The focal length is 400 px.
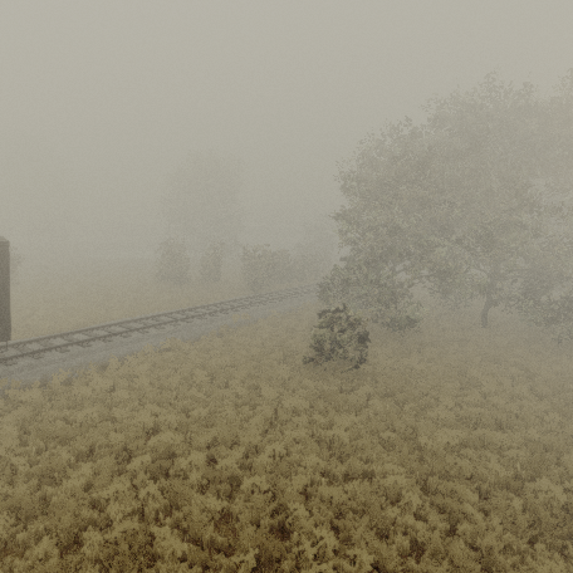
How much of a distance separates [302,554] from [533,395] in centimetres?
1233

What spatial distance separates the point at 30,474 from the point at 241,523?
539 cm

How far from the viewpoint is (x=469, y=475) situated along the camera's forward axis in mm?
10804

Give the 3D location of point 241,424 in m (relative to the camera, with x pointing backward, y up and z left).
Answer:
(-12.93, -4.33, 1.46)

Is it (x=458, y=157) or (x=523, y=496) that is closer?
(x=523, y=496)

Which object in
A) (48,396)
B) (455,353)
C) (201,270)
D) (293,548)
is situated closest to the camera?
(293,548)

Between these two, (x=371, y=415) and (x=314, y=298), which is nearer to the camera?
(x=371, y=415)

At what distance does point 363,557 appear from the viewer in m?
7.93

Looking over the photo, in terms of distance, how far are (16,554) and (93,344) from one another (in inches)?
432

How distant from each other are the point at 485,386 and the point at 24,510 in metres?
16.0

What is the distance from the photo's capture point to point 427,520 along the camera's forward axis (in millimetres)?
9526

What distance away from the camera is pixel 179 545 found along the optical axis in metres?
7.88

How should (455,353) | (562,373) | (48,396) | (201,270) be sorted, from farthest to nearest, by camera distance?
(201,270) > (455,353) > (562,373) > (48,396)

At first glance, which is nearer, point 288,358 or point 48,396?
point 48,396

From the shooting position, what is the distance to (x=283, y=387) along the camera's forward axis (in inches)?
623

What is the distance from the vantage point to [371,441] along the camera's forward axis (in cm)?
1275

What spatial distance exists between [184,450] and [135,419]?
6.37ft

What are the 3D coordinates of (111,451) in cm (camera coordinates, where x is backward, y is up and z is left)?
(-1071, -438, 470)

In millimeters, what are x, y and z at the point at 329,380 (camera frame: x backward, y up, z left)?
(-16593, -3744, -1687)

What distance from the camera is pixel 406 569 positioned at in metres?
8.39
